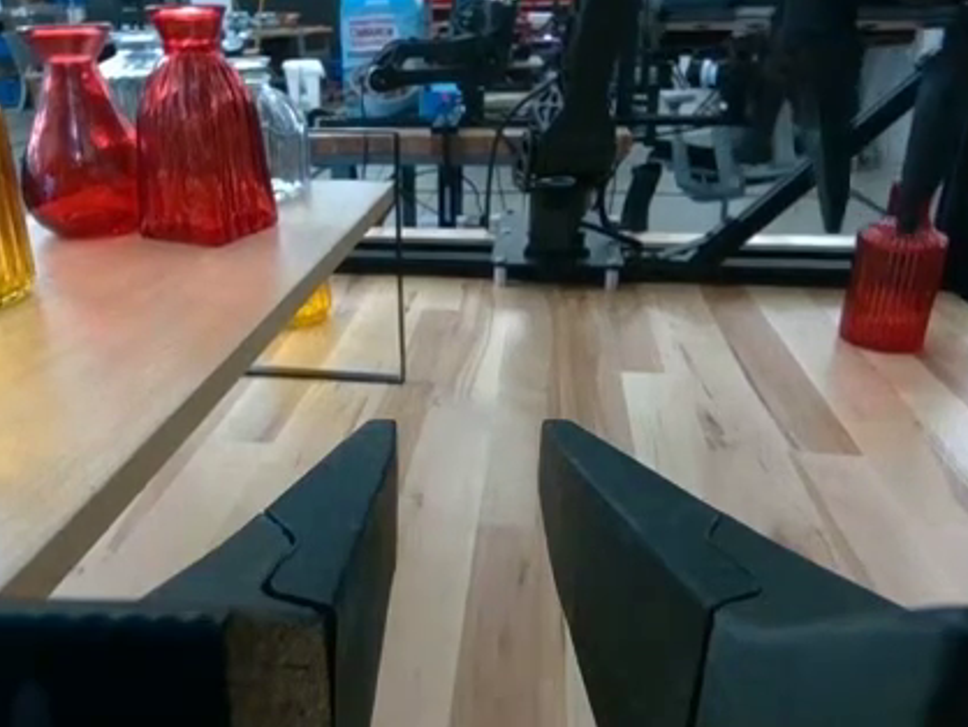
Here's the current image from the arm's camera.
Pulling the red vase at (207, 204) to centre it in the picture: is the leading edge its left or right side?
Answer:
right
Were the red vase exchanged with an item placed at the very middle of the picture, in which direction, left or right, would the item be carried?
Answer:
left
